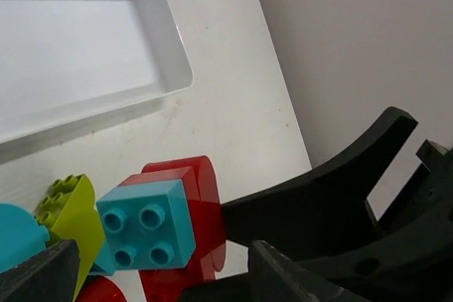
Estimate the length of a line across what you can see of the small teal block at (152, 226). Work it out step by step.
Actual size ≈ 3.5 cm
Edges: (105, 232), (190, 222)
Size in pixels = √((190 − 105)² + (232 − 222)²) = 86 px
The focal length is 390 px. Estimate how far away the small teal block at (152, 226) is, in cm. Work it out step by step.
Depth = focal length × actual size ÷ size in pixels = 390 × 3.5 ÷ 86 = 15.9 cm
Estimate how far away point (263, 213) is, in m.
0.22
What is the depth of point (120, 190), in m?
0.16
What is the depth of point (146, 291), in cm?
18.0
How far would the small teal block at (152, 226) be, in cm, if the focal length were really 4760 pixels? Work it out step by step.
Depth = focal length × actual size ÷ size in pixels = 4760 × 3.5 ÷ 86 = 193.7 cm
